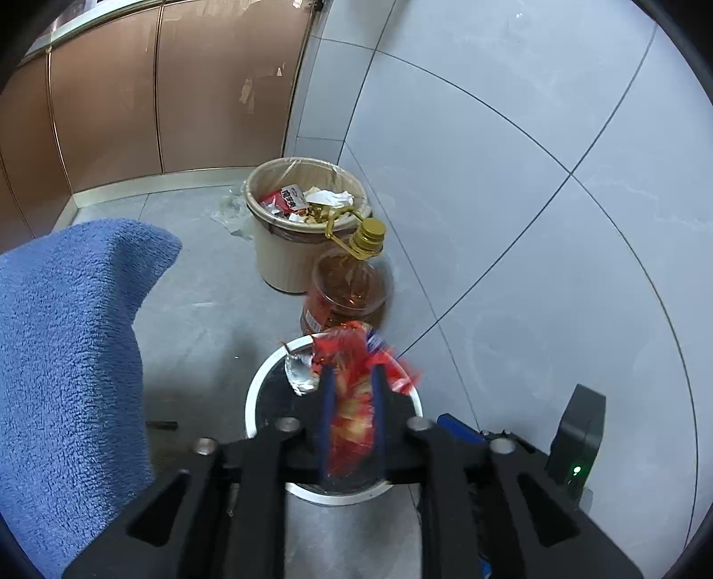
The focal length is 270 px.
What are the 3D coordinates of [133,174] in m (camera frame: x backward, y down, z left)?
(-0.683, -0.458, 0.802)

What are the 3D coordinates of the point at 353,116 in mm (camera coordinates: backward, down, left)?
(-641, -507, -3)

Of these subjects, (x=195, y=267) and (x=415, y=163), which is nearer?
(x=415, y=163)

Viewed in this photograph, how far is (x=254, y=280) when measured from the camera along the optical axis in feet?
2.39

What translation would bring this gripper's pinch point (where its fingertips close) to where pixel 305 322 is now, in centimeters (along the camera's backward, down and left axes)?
(-49.6, 2.0, 10.6)

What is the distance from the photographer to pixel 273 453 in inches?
2.55

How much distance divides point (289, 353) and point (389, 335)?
0.27 meters

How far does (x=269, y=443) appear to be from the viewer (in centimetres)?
6.9

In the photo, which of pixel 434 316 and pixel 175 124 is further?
pixel 175 124

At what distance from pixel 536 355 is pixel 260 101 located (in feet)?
3.10

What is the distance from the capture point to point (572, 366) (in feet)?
0.69

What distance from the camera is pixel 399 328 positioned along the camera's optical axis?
542 millimetres

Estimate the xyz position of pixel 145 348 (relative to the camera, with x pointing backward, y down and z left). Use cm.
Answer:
(-53.1, 12.4, 51.4)

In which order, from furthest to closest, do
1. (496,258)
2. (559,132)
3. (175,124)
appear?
(175,124)
(496,258)
(559,132)

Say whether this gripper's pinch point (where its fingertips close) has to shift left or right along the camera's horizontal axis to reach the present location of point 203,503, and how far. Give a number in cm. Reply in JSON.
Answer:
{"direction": "left", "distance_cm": 3.6}

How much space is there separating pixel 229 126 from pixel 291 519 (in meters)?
1.10

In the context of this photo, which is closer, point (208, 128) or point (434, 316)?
point (434, 316)

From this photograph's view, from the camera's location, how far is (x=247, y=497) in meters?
0.05

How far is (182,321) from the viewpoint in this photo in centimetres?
60.2

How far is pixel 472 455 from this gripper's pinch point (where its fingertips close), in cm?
7.4

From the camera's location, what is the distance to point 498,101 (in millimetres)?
240

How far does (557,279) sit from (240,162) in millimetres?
991

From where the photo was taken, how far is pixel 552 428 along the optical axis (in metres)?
0.22

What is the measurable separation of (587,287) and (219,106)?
98.0 cm

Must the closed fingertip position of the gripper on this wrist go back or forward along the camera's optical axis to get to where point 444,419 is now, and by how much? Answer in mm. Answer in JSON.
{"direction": "forward", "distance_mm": 99}

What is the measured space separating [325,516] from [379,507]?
0.410 ft

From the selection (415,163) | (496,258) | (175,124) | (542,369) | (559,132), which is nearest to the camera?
(559,132)
